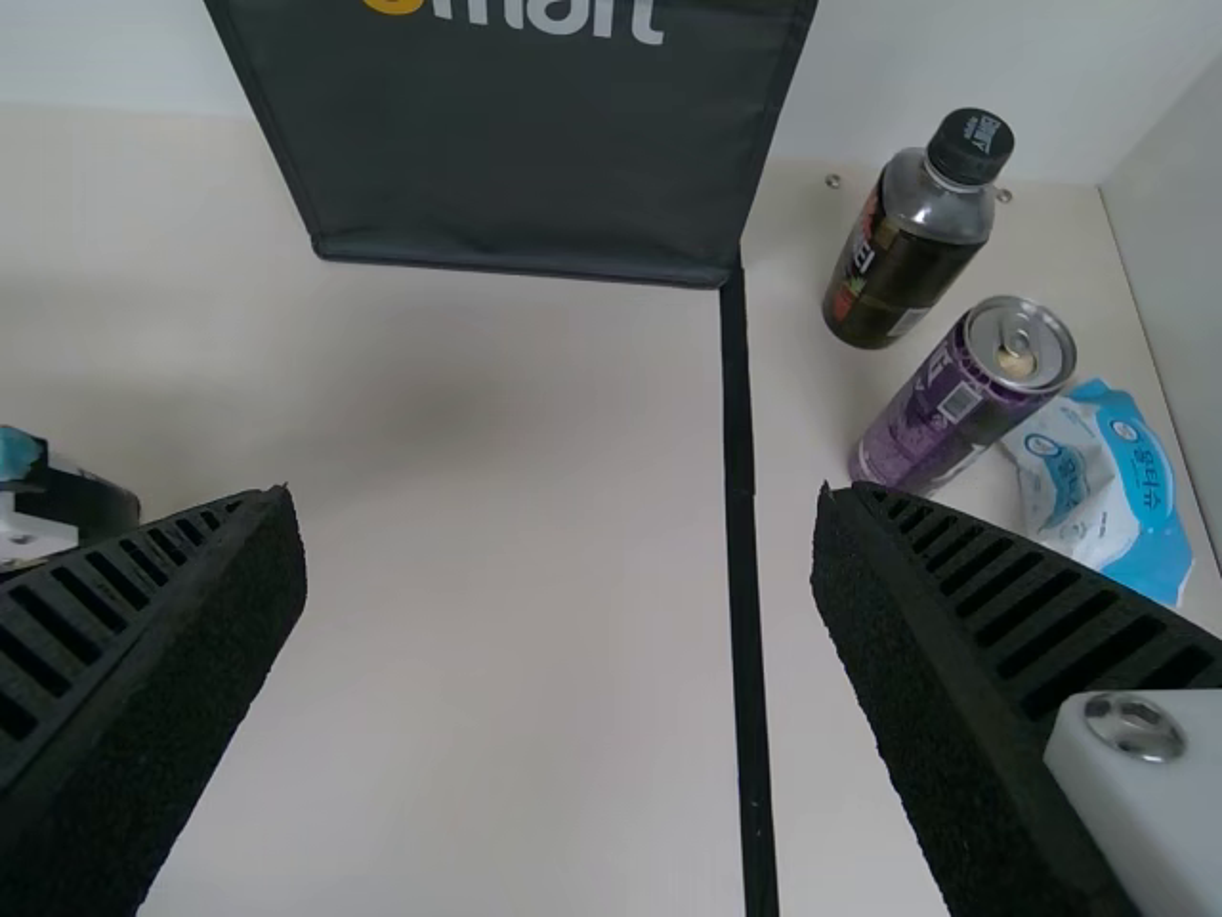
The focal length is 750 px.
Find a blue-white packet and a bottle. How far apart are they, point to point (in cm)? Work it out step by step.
Blue-white packet: at (1108, 490), depth ≈ 42.1 cm
Bottle: at (915, 239), depth ≈ 43.0 cm
Offset in the image plane ≈ 17.9 cm
Depth offset = 43.0 − 42.1 = 0.9 cm
Distance = √(offset in the image plane² + depth offset²) = √(17.9² + 0.9²) = 17.9 cm
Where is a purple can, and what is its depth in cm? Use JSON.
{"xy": [957, 402], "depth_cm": 36.8}
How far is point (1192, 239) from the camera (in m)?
0.517
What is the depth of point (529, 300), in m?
0.524
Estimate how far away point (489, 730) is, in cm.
40.5
